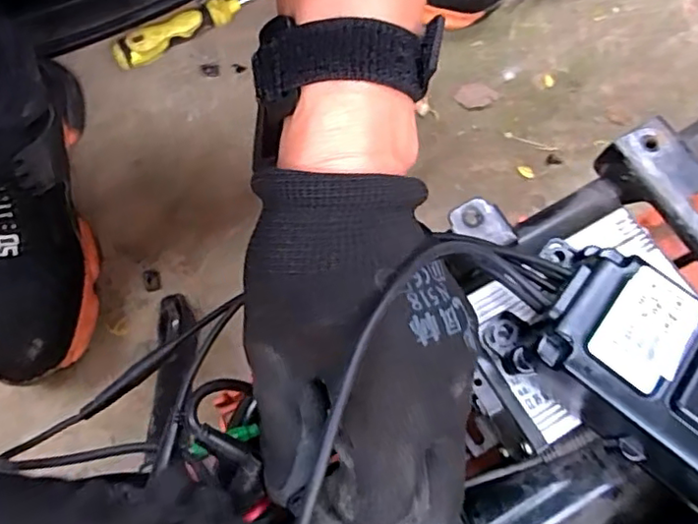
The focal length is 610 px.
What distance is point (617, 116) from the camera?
0.556m

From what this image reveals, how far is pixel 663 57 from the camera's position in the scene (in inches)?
22.32

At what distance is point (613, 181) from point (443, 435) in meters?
0.173

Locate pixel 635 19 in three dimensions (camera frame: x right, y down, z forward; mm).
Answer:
(265, -227, 574)

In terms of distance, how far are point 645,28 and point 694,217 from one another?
367 millimetres

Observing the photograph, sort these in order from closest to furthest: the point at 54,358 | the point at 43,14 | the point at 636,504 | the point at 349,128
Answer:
the point at 349,128 → the point at 636,504 → the point at 54,358 → the point at 43,14

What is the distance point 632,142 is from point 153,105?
39.7cm

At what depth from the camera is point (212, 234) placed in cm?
51.1

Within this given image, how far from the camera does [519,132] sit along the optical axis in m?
0.550

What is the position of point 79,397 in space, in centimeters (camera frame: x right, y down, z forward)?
(-22.2, 11.1, 49.4)

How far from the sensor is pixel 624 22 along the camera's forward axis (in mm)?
572

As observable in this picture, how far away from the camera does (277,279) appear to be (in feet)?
0.661

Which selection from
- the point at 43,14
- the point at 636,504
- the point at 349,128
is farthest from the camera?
the point at 43,14

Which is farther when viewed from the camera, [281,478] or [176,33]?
[176,33]

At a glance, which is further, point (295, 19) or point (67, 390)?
point (67, 390)

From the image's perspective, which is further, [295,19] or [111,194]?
[111,194]

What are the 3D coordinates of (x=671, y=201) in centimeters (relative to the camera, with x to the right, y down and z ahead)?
(14.5, -2.8, 28.8)

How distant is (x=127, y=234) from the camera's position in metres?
0.507

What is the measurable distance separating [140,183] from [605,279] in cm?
40.2

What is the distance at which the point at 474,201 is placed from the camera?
11.25 inches

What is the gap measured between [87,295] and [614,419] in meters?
0.382

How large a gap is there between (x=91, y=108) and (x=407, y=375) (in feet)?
1.456

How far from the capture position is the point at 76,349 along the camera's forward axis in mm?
459
